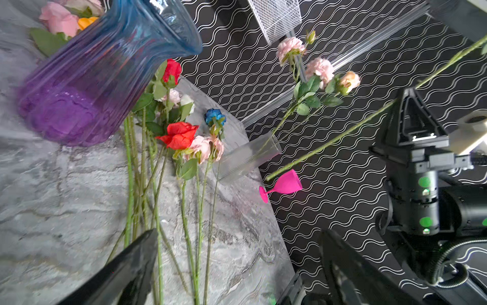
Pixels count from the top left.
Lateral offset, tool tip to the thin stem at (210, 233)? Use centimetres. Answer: 6.3 centimetres to the left
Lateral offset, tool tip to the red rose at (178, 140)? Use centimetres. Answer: 11.5 centimetres to the left
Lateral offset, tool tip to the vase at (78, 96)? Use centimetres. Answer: 18.0 centimetres to the left
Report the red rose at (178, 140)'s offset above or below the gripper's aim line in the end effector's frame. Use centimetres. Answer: 5.6 centimetres down
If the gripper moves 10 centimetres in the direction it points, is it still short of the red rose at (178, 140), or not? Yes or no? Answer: yes
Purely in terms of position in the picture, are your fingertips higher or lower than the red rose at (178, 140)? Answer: lower
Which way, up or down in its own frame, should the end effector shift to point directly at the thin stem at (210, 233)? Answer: down
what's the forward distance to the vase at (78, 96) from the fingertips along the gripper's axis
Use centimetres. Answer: 13.5 centimetres
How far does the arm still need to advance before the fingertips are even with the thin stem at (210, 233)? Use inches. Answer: 7.9 inches
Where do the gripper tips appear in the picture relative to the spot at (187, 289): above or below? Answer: above
